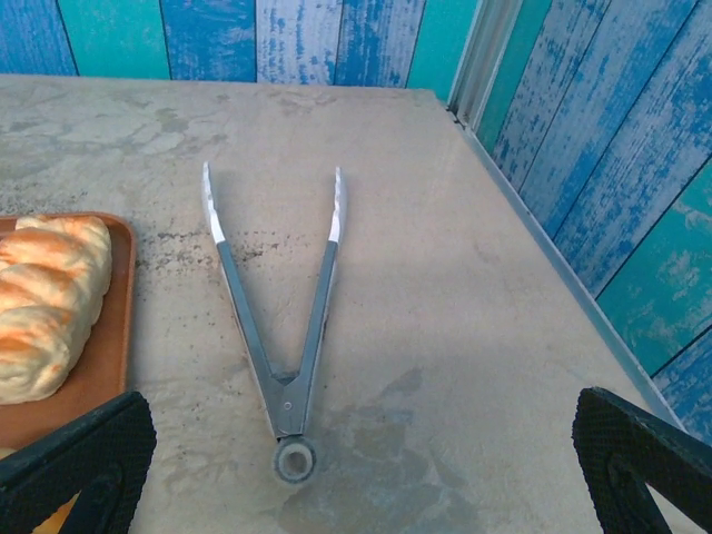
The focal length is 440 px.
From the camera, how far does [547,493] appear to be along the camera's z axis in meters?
0.233

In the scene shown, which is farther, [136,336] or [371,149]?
[371,149]

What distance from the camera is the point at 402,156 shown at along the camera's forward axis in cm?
44.0

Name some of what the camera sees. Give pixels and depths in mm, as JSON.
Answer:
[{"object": "tray", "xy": [106, 378], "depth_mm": 237}]

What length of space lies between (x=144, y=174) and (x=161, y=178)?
1.5 centimetres

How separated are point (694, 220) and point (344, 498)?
0.977ft

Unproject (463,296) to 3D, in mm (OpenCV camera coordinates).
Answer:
(79, 24, 322)

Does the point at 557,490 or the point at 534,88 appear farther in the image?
the point at 534,88

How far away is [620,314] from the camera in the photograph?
0.369 m

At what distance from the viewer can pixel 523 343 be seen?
0.300 metres

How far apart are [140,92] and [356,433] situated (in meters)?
0.411

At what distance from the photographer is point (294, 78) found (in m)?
0.524

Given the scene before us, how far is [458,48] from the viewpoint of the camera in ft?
1.772

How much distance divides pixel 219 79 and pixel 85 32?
5.39 inches

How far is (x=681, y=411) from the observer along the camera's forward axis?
1.044 ft

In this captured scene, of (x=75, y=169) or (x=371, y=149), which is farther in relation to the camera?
(x=371, y=149)

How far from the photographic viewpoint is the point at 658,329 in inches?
13.15

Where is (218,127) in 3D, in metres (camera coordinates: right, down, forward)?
(-0.135, -0.135, 0.428)
